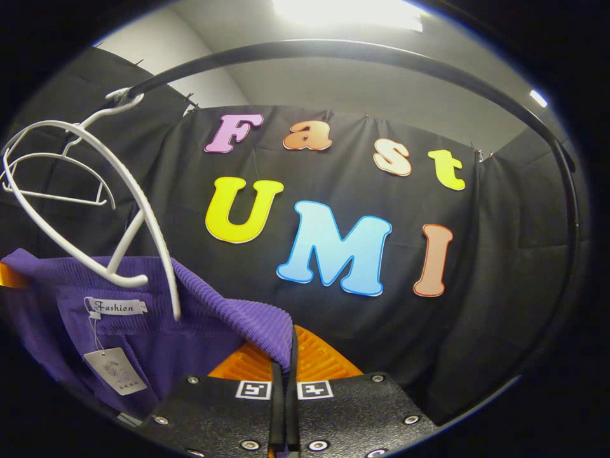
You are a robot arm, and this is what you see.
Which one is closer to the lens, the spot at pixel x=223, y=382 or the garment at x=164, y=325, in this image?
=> the spot at pixel x=223, y=382
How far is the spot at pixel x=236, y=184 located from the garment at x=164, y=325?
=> 73.6cm
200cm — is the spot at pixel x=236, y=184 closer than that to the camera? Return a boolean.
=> true
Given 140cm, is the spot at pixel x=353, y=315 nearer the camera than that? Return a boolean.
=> true
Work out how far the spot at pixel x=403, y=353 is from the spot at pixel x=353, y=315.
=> 27.5cm
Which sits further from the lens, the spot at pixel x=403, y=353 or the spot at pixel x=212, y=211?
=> the spot at pixel x=212, y=211
